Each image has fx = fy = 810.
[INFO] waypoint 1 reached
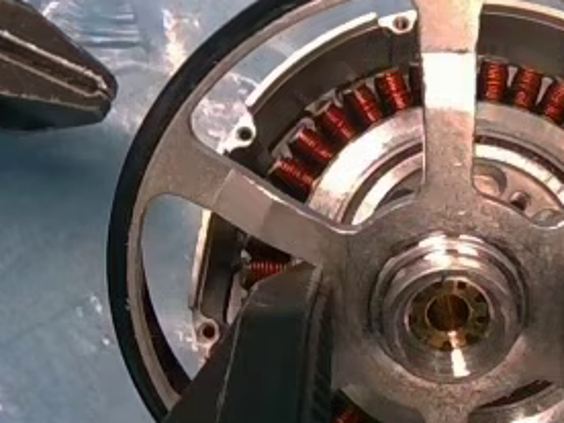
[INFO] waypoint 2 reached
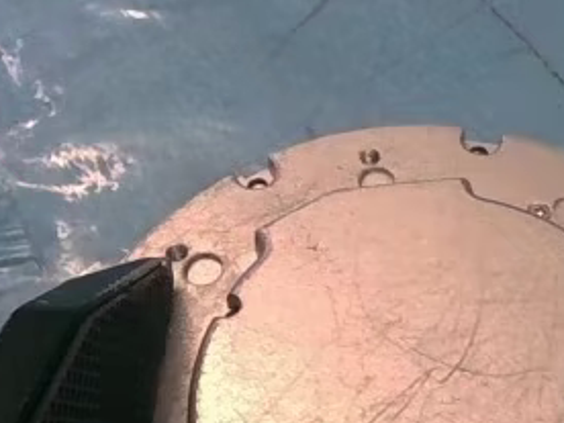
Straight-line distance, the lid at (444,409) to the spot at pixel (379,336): 12 mm.
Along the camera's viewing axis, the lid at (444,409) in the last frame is 88 mm out.
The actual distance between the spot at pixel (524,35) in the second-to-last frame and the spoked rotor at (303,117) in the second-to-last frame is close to 31 mm.
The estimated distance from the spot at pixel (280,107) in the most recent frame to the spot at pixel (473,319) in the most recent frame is 95 mm.
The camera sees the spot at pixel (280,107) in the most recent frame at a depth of 180 mm.
